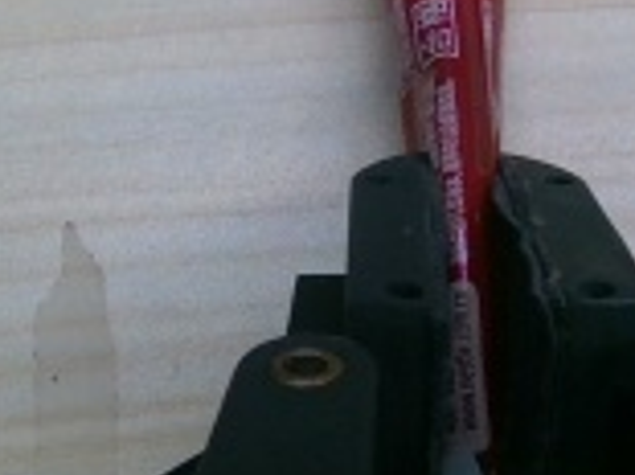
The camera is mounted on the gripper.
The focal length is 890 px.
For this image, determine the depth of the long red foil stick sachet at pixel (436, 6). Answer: 99 mm
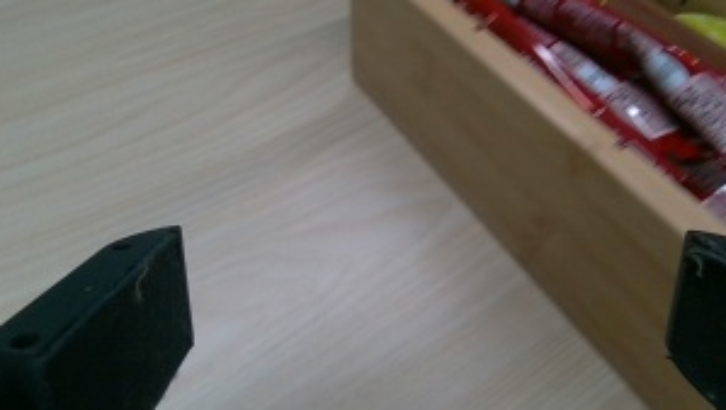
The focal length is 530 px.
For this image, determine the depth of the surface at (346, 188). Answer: 245 mm
